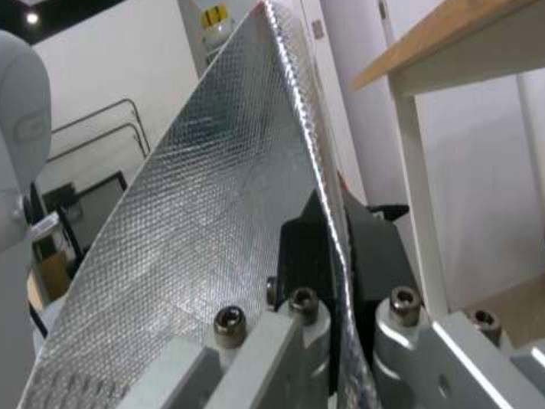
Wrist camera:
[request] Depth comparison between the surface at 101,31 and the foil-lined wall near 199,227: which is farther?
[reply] The surface at 101,31
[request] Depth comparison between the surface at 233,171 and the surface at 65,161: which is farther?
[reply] The surface at 65,161
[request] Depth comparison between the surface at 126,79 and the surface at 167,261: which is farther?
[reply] The surface at 126,79
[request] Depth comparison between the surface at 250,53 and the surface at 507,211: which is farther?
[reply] The surface at 507,211
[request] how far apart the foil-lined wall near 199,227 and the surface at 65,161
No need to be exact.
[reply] About 306 centimeters
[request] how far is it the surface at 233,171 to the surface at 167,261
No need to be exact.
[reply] About 4 centimeters
